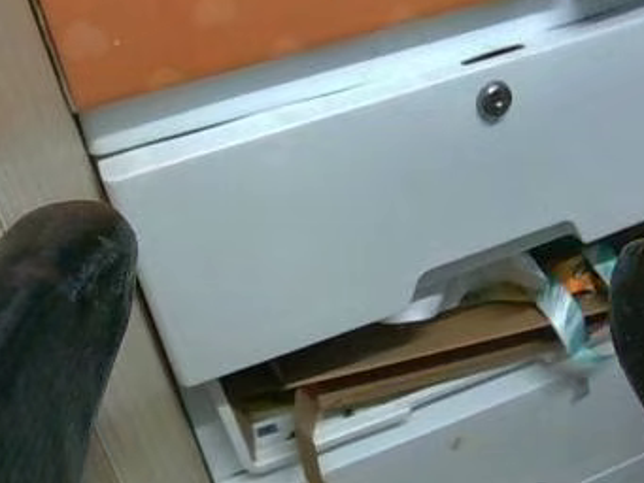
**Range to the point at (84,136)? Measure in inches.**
Depth: 15.0in.

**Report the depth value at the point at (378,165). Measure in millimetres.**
Its depth is about 417mm.

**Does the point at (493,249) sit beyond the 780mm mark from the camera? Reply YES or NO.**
NO

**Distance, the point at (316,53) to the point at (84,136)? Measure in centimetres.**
roughly 12.4cm

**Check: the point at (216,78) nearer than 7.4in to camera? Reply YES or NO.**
NO

